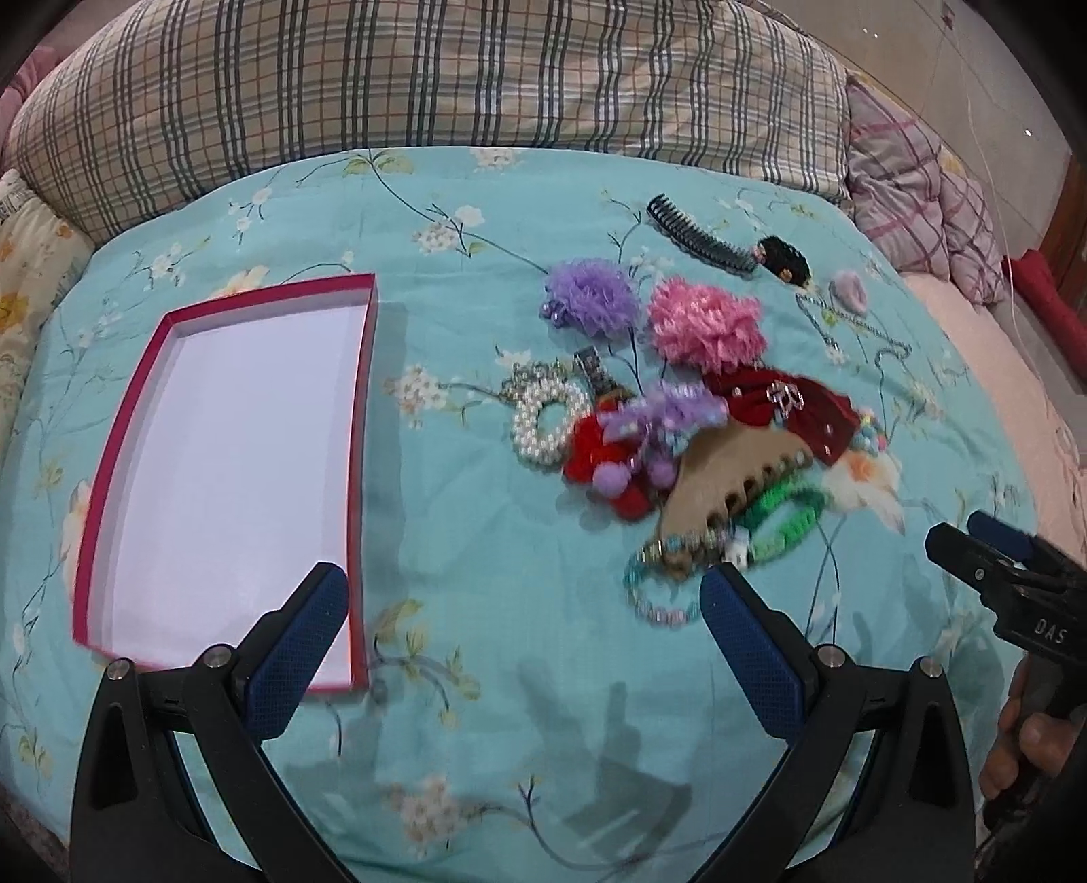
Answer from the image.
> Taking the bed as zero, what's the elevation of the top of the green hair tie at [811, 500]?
Its top is 50 mm up.
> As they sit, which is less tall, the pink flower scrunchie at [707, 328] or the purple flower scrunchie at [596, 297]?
It's the purple flower scrunchie.
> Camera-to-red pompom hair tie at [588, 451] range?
Close to 224 mm.
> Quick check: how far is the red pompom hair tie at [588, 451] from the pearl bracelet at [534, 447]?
roughly 42 mm
